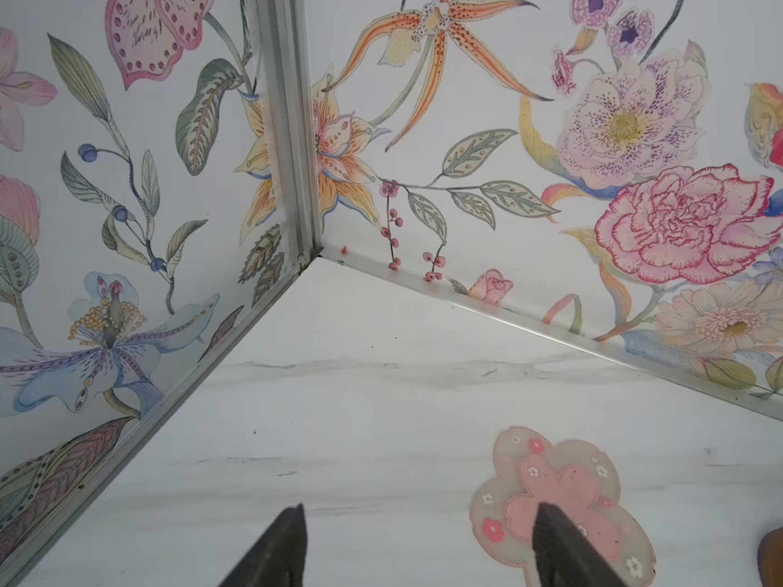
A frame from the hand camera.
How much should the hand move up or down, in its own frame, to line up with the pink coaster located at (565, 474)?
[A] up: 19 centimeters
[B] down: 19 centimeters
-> [B] down: 19 centimeters
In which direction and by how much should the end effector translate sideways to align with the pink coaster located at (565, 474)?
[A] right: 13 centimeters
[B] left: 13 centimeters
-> [A] right: 13 centimeters
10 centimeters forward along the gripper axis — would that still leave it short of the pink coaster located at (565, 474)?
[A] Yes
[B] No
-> [A] Yes
